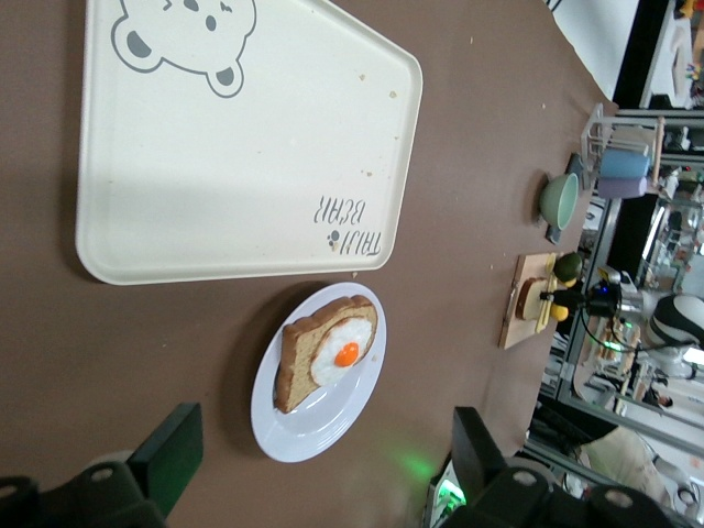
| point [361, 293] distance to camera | 0.51 metres |
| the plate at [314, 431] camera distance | 0.52 metres |
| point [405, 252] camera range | 0.62 metres |
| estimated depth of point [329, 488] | 0.62 metres |
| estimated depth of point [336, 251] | 0.50 metres |
